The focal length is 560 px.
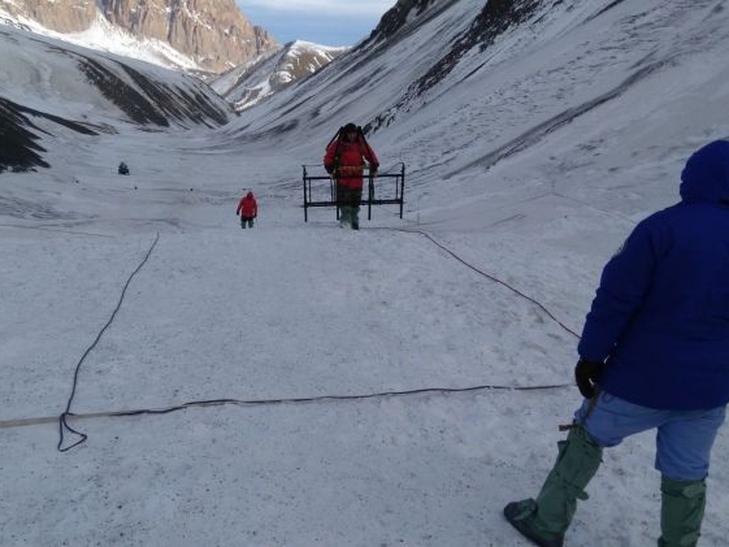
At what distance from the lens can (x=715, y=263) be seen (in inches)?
93.4

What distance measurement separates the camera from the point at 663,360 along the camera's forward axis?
252 centimetres

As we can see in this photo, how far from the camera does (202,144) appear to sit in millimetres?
55926

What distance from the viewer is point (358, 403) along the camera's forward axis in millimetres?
4307

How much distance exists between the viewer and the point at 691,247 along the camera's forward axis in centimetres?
237

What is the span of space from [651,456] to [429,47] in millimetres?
46134

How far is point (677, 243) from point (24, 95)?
7225 centimetres

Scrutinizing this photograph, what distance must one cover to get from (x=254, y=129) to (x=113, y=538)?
192 feet

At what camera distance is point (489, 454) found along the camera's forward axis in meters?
3.85

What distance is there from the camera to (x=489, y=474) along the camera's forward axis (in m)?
3.64

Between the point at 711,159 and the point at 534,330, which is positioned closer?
the point at 711,159

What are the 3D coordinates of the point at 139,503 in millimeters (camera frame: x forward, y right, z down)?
(3123, -1284, 1313)

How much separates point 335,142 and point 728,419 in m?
7.83

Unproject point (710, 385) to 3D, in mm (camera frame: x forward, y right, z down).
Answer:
(2527, 1481, 481)

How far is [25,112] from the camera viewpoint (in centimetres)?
4058

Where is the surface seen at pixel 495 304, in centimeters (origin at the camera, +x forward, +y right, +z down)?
(625, 142, 34)

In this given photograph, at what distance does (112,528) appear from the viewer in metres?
2.95

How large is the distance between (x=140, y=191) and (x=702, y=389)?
2071 centimetres

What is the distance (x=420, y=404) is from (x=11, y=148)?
2086 cm

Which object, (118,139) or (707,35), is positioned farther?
(118,139)

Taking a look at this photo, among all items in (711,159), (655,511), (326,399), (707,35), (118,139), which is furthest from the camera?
(118,139)

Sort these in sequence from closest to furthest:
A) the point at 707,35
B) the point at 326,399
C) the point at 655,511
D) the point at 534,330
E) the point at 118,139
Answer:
1. the point at 655,511
2. the point at 326,399
3. the point at 534,330
4. the point at 707,35
5. the point at 118,139

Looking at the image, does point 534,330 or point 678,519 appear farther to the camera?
point 534,330
